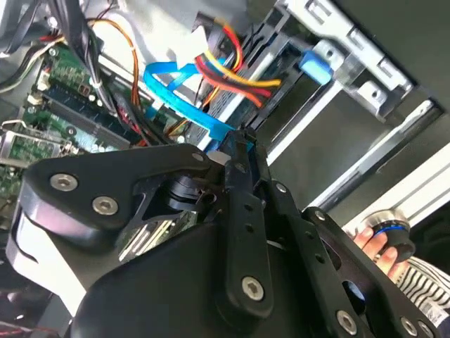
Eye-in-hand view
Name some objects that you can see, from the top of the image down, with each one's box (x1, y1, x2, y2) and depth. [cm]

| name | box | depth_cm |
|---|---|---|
| black cable bundle | [47, 0, 118, 115] | 16.9 |
| green motherboard | [0, 45, 132, 199] | 29.1 |
| black cable bundle | [0, 46, 43, 90] | 26.2 |
| black cable bundle | [112, 89, 151, 146] | 23.9 |
| black cable bundle | [131, 106, 173, 144] | 24.9 |

